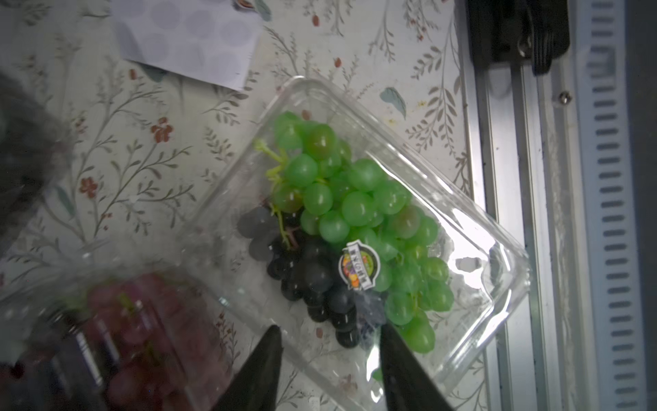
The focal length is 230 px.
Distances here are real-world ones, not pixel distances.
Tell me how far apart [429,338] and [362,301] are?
0.04 meters

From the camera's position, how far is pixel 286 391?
19.2cm

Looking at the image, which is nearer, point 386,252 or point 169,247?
point 386,252

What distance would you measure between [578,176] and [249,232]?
0.27 metres

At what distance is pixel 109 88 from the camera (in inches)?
7.49

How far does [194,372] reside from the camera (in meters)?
0.15

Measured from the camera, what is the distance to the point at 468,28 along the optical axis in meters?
0.19

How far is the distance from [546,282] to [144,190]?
342 millimetres

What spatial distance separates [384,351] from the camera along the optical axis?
0.289ft

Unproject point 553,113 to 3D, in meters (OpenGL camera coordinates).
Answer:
(0.184, 0.070, -0.188)

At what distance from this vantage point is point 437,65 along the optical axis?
0.19m

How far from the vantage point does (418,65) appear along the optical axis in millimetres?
189

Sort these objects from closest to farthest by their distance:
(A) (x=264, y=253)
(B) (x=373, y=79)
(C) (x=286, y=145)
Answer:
(C) (x=286, y=145) < (A) (x=264, y=253) < (B) (x=373, y=79)

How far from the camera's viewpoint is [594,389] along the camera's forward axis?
0.625ft

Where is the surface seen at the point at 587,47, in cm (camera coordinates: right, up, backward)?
(21.1, 12.0, -18.7)

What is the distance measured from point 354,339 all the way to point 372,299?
0.104 feet

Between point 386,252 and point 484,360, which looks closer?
point 386,252

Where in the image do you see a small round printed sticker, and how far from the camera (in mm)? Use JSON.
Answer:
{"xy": [358, 264], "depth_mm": 121}
